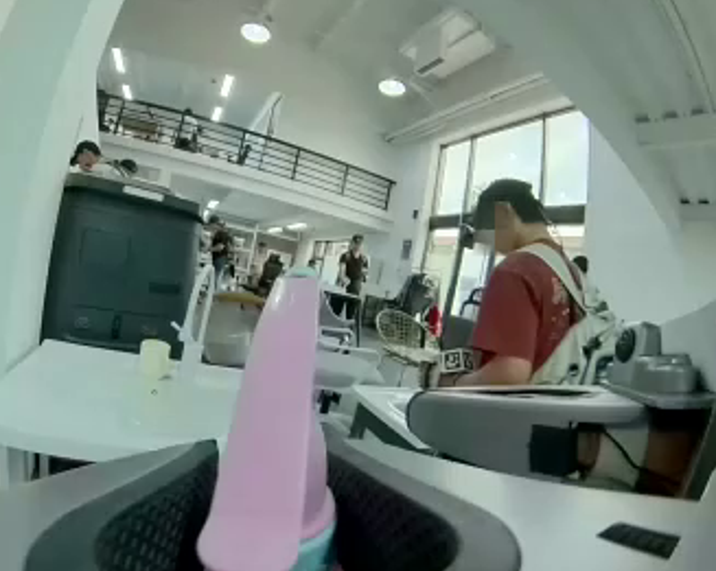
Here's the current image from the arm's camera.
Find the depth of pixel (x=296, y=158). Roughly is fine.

21 feet

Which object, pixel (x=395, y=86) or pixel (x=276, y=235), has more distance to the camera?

pixel (x=276, y=235)

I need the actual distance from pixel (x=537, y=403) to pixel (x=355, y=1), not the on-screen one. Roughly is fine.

22 feet

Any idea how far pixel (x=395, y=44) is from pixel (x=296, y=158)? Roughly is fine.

10 feet

